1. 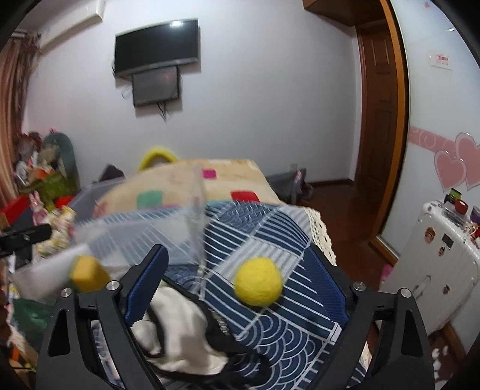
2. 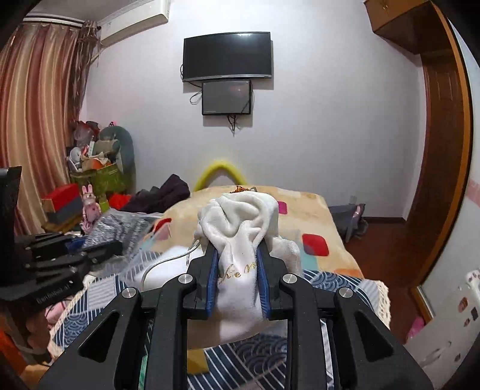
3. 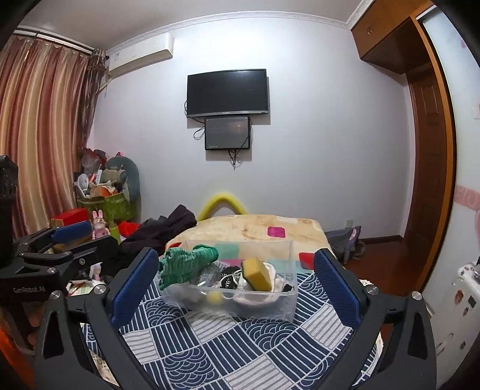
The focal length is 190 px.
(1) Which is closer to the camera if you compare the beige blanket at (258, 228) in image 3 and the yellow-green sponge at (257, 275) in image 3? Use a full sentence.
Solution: Comparing the beige blanket at (258, 228) in image 3 with the yellow-green sponge at (257, 275) in image 3, the nearer to the camera is the yellow-green sponge.
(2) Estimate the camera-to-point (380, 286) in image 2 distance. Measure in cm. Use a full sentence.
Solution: Point (380, 286) in image 2 has a depth from the camera of 23.8 cm.
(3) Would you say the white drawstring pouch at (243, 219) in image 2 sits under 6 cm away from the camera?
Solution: no
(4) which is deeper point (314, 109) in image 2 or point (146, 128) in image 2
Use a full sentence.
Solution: In terms of distance to the camera, between point (314, 109) in image 2 and point (146, 128) in image 2 the larger belongs to point (146, 128) in image 2.
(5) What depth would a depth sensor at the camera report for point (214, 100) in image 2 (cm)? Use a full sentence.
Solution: The distance from the camera to point (214, 100) in image 2 is 129.7 cm.
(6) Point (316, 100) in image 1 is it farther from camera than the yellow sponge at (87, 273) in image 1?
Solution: yes
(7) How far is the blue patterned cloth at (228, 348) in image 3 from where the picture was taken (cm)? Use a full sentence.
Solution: The blue patterned cloth at (228, 348) in image 3 is at a depth of 21.8 cm.
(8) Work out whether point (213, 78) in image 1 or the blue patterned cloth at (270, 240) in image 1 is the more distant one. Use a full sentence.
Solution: Ranking point (213, 78) in image 1 and the blue patterned cloth at (270, 240) in image 1 by depth, the farther comes out as point (213, 78) in image 1.
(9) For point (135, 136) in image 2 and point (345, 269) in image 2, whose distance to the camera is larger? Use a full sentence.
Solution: Given point (135, 136) in image 2 and point (345, 269) in image 2, the farther one from the lens is point (135, 136) in image 2.
